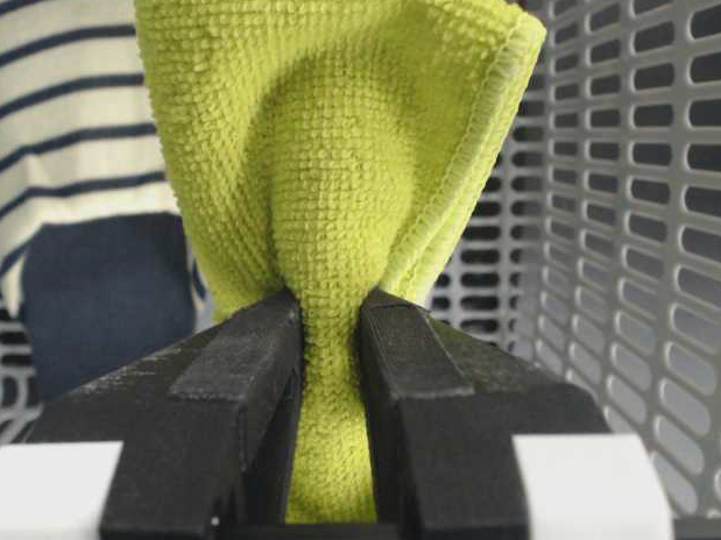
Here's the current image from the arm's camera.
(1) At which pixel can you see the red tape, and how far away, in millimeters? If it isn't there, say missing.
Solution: missing
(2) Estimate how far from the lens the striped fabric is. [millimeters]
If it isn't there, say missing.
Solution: approx. 316 mm
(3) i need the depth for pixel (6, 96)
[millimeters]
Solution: approx. 314 mm
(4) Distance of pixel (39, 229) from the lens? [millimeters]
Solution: approx. 330 mm
